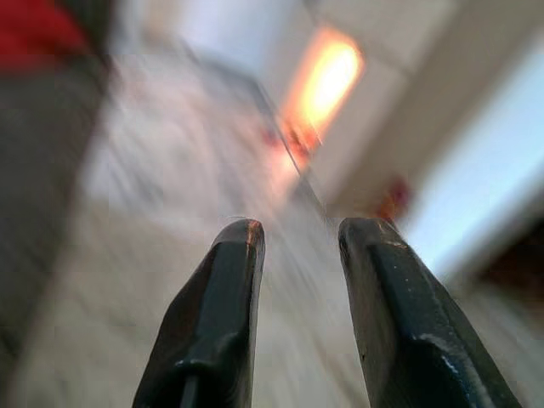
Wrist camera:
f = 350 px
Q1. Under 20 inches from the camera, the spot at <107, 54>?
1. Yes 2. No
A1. 2

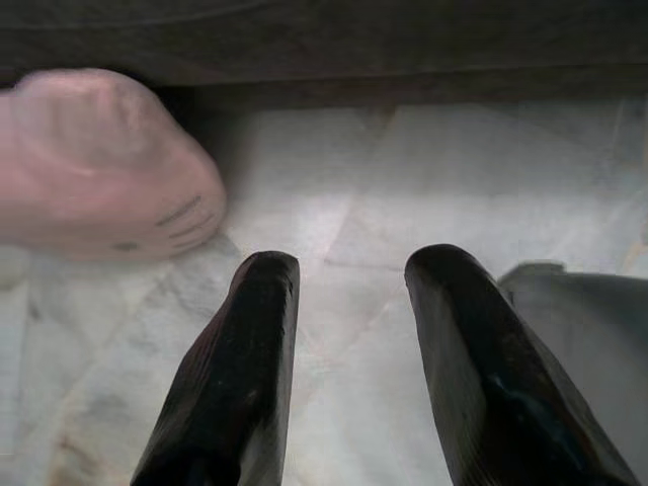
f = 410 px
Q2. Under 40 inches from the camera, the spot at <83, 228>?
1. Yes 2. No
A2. 1

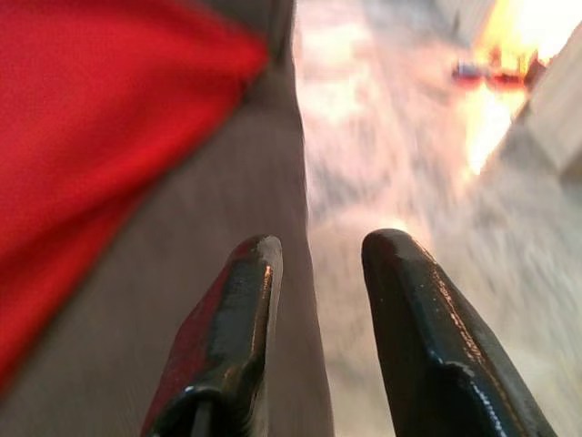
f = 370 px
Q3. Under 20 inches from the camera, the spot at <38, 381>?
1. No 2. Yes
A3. 2

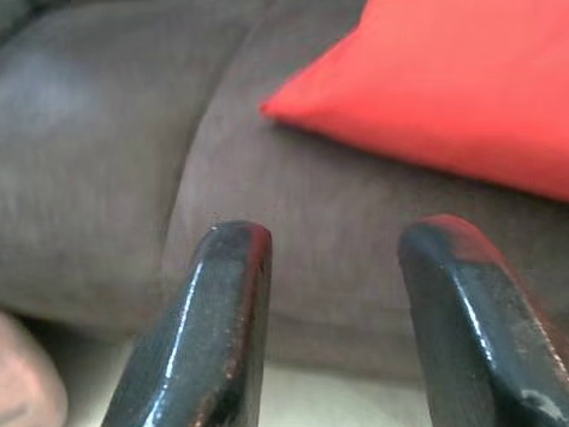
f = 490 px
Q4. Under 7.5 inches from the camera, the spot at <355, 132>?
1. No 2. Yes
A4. 1

